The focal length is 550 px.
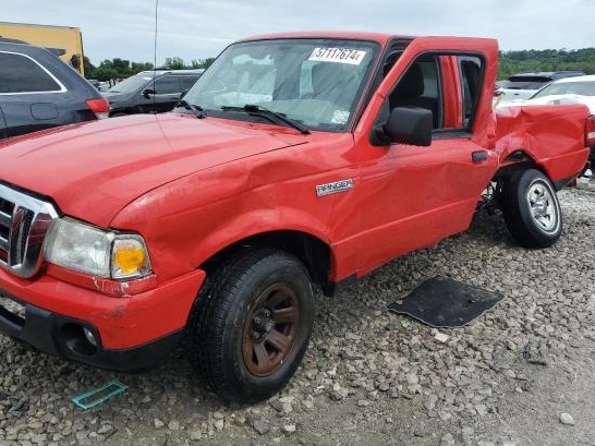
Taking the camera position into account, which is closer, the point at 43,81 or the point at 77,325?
the point at 77,325

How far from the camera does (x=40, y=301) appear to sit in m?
2.24

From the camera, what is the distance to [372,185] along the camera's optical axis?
125 inches

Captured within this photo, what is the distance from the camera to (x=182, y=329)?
2384 millimetres

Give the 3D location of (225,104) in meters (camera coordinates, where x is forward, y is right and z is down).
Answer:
(3.57, -0.48, -0.78)

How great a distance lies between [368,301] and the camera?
407 cm

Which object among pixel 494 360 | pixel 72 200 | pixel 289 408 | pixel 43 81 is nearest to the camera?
pixel 72 200

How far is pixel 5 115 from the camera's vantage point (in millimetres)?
4907

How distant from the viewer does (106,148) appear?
2.64 m

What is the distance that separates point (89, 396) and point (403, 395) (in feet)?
5.42

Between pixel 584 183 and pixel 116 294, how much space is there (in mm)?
7393

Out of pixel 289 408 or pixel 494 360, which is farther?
pixel 494 360

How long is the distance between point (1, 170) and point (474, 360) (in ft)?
9.26

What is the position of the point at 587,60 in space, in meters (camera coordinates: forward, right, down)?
(35.29, 18.36, -10.29)

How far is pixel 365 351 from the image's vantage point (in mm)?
3410

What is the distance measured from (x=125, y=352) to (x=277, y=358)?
0.91 meters

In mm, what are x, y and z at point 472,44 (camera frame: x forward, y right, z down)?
(3979, 1257, -1287)

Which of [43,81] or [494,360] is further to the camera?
[43,81]

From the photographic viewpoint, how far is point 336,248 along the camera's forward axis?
3.06 meters

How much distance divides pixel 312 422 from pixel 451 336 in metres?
1.31

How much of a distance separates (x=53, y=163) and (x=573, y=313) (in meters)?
3.61

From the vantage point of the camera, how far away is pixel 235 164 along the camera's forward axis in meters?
2.50

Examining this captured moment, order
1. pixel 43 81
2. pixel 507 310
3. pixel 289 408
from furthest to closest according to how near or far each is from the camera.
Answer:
pixel 43 81 > pixel 507 310 > pixel 289 408
